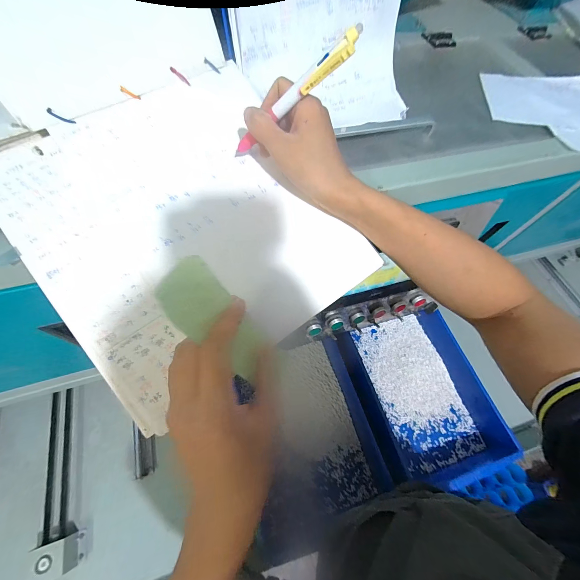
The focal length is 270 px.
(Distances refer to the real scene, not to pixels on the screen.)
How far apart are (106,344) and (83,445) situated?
0.653 metres

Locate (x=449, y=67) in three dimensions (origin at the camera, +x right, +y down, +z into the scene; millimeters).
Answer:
(273, -380, 464)

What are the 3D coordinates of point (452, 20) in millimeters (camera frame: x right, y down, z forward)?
(315, -521, 525)

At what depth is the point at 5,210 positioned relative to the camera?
23.8cm

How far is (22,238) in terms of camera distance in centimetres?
23.6

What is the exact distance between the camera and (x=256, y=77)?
1.071 feet

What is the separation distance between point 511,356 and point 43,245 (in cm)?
42.0

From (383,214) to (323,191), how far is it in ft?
0.203

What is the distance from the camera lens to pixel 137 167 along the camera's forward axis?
0.266m

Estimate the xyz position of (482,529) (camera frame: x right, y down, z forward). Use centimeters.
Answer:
(15.6, 19.4, 22.0)

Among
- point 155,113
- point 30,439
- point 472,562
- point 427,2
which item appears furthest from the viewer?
point 30,439

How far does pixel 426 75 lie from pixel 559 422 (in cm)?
51.4

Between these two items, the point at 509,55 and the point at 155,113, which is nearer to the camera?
the point at 155,113

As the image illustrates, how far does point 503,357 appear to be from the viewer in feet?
0.803

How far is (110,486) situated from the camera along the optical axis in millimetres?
671

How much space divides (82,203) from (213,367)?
0.213 metres

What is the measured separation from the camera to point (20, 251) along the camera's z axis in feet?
0.765

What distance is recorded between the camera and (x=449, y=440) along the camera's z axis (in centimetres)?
67.5

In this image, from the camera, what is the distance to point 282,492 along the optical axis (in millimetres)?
609

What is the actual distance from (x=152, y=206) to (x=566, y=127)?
0.586 metres

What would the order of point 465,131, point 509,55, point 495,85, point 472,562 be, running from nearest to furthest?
point 472,562
point 465,131
point 495,85
point 509,55

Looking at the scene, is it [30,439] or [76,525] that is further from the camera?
[30,439]

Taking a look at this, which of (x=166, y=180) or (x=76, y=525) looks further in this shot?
(x=76, y=525)
